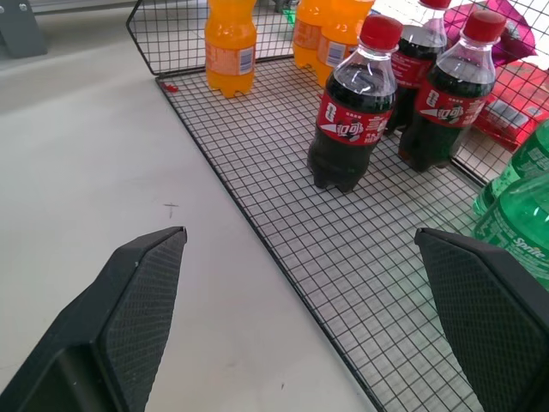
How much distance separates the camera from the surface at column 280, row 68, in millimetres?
502 millimetres from the camera.

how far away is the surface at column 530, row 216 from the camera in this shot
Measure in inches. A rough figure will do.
It's about 8 inches away.

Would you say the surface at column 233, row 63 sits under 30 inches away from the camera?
Yes.

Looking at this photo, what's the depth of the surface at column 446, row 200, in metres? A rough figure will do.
Around 0.35 metres.

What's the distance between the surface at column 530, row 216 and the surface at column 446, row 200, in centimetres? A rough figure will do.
Roughly 16 centimetres in a straight line.

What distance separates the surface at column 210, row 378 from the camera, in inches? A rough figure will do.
Depth: 8 inches.

